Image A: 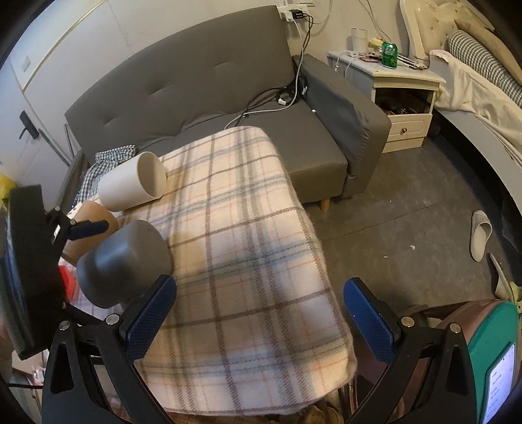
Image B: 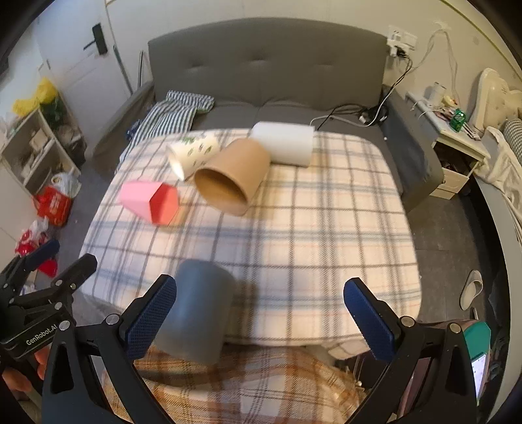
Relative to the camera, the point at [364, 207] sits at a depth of 29.3 centimeters.
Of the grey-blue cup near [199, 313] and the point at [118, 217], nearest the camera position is the grey-blue cup near [199, 313].
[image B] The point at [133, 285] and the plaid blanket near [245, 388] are 20.6 centimeters apart.
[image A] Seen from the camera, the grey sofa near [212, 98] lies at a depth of 71.9 centimeters.
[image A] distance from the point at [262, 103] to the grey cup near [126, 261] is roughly 80.6 centimeters
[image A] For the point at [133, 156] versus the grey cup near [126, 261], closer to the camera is the grey cup near [126, 261].
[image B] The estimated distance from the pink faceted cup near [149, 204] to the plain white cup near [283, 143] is 21.9 centimeters.
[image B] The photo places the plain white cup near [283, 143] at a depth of 29.7 centimeters.
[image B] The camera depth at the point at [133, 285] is 23.9 centimeters.
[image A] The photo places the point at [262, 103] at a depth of 74.7 centimeters.
